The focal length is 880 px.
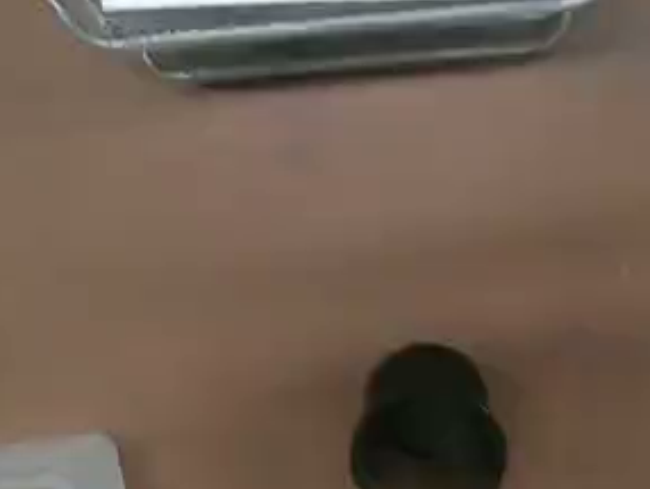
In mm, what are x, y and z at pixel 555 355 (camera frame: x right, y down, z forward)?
(154, 75, 577)

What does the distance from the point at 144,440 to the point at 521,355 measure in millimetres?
266

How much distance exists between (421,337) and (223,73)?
21.2 cm

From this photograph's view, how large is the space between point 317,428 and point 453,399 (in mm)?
140

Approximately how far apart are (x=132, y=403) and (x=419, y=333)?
0.666 feet

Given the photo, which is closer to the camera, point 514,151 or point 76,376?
point 514,151

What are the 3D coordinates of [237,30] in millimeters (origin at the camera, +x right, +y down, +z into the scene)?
(-40, -99, 415)

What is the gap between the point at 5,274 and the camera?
607 mm

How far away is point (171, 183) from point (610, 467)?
35.1 cm

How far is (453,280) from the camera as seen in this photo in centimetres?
57.6

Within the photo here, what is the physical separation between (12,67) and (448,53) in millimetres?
282

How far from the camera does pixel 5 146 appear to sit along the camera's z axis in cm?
59.3

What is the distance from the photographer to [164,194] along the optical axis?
1.926 feet

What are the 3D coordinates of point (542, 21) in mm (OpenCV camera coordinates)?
(129, -131, 513)

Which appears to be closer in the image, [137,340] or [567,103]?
[567,103]

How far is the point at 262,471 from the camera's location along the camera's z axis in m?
0.611

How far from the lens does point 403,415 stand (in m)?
0.495

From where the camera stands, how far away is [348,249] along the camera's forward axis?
0.580 meters

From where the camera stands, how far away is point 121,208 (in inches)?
23.29

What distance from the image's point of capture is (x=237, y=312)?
0.594 metres
